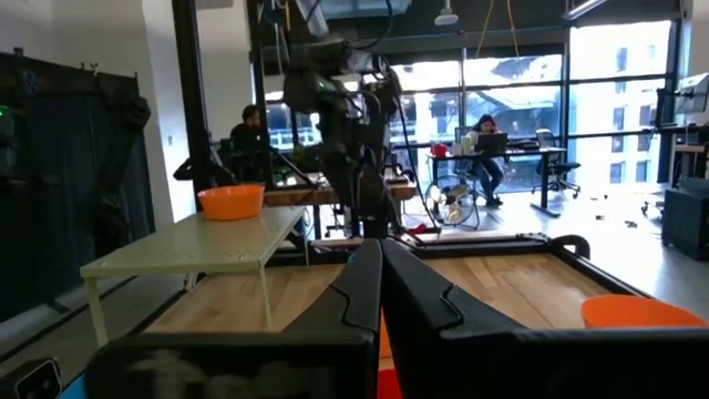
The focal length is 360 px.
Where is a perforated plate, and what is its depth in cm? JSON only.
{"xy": [197, 245], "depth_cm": 48.3}
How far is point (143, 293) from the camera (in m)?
2.745
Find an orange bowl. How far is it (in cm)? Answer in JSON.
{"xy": [233, 203], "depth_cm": 63.6}
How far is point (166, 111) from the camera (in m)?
3.403
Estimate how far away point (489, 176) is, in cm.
402.3
